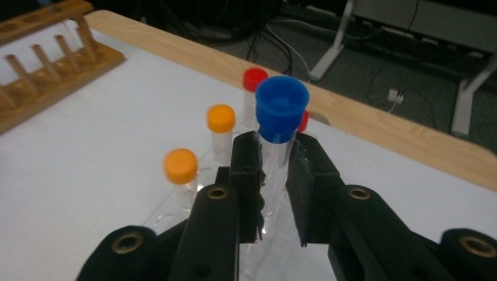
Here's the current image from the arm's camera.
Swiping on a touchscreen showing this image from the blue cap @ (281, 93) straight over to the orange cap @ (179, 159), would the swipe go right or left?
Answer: left
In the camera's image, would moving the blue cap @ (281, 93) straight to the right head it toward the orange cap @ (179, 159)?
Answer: no
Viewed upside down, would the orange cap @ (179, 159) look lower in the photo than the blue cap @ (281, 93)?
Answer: no
